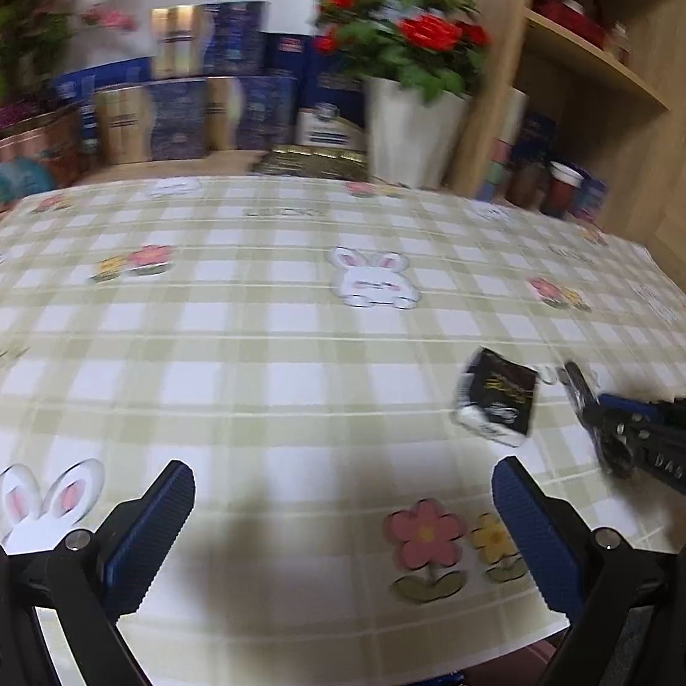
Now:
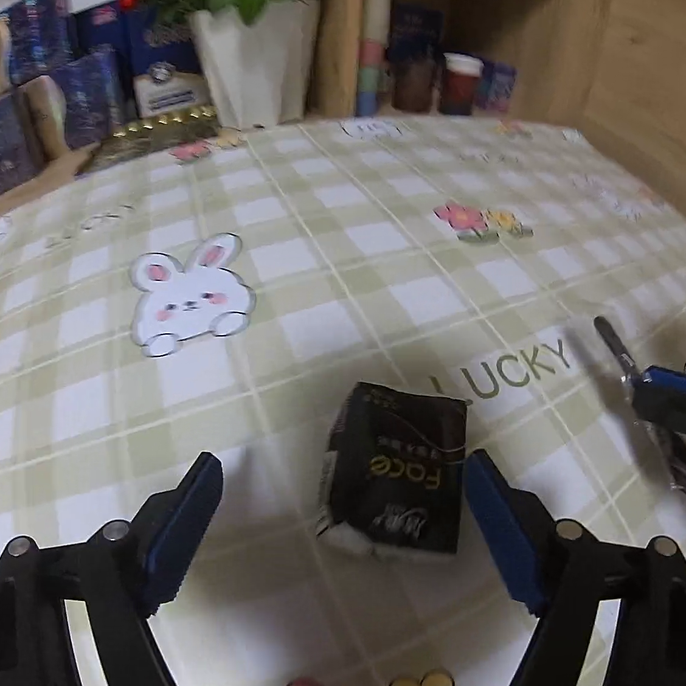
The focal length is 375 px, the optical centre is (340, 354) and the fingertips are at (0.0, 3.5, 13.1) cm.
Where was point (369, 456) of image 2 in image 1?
[487, 378]
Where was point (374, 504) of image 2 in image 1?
[491, 399]
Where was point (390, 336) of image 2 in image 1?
[497, 337]
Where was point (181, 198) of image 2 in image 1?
[359, 220]
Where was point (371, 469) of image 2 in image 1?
[487, 384]
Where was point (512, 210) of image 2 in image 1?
[579, 293]
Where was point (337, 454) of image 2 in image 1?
[474, 374]
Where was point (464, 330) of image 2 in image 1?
[539, 348]
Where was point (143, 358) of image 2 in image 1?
[343, 304]
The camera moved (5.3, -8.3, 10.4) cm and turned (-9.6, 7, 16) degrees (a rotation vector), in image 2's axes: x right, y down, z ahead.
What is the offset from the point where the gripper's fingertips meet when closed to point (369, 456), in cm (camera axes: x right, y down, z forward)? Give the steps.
Match in image 1: (487, 378)
Lens distortion: small
Corrected for the turn = (487, 378) rotated by (9.6, -7, -16) degrees = (430, 282)
Shift in y = 282 - 456 = -174 px
Pixels from centre = 282 - 354 = -72 px
Depth = (focal length · move down - pixels from centre · move ahead) / shift = (375 · (-8.3) - (-72) · 10.4) / (-174) = (-3112.5 - (-748.8)) / (-174) = -2363.7 / (-174) = 13.6 cm
Right of the camera = (x - centre x) · depth / focal length = (369 - 340) · 13.6 / 375 = 1.1 cm
Down from the camera = (y - centre y) · depth / focal length = (456 - 354) · 13.6 / 375 = 3.7 cm
Offset = (right, down, depth) - fingertips = (1.1, 3.7, 13.6) - (0.0, 3.5, 13.1) = (1.1, 0.2, 0.5) cm
Between the fingers? yes
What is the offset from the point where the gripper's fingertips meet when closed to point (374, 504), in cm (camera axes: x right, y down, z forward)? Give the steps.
Match in image 1: (491, 399)
Lens distortion: small
Corrected for the turn = (491, 399) rotated by (9.6, -7, -16) degrees = (438, 301)
Shift in y = 301 - 504 = -203 px
Pixels from centre = 301 - 354 = -53 px
Depth = (focal length · move down - pixels from centre · move ahead) / shift = (375 · (-8.3) - (-53) · 10.4) / (-203) = (-3112.5 - (-551.2)) / (-203) = -2561.3 / (-203) = 12.6 cm
Right of the camera ≈ 1.2 cm
Down from the camera ≈ 5.4 cm
Offset = (right, down, depth) - fingertips = (1.2, 5.4, 12.6) - (0.0, 3.5, 13.1) = (1.2, 1.9, -0.5) cm
Between the fingers? maybe
